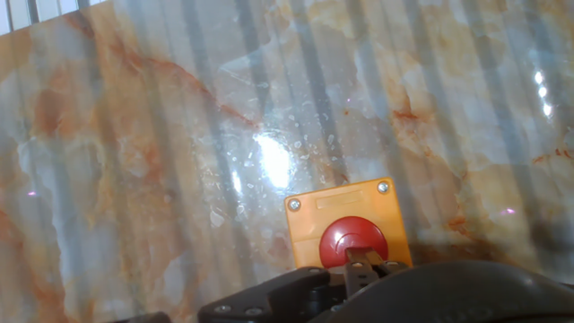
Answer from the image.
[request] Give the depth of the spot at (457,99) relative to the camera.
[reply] 32.5cm
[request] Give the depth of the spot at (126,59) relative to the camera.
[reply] 34.8cm
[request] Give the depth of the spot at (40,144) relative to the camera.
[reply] 34.6cm
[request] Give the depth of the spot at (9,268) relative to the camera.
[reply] 33.7cm
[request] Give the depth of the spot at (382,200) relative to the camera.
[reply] 25.9cm
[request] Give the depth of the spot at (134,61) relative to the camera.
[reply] 34.7cm
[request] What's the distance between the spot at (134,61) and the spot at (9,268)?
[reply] 20.2cm
